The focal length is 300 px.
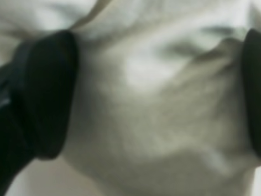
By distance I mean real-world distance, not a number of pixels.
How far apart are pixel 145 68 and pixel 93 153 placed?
0.033 meters

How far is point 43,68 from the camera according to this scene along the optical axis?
0.085 m

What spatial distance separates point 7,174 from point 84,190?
55mm

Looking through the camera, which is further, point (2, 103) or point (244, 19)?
point (244, 19)

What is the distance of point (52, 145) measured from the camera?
0.091 m

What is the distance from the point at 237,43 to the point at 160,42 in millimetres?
28

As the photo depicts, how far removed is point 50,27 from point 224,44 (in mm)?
58

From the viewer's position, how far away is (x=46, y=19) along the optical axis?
0.316 feet

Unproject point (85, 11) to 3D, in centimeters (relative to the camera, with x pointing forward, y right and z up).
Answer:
(9.9, -1.5, 2.9)

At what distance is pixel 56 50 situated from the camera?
9.1cm

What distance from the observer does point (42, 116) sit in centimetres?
8.5

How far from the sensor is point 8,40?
0.101 meters

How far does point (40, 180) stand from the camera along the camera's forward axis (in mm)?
130

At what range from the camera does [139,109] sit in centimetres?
9.9

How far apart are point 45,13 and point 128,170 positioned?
5.6cm

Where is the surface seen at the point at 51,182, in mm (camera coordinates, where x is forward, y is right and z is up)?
(131, -31, -33)

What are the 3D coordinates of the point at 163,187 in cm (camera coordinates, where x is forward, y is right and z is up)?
(10.0, 1.1, -2.9)

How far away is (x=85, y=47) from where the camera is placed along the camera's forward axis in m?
0.102
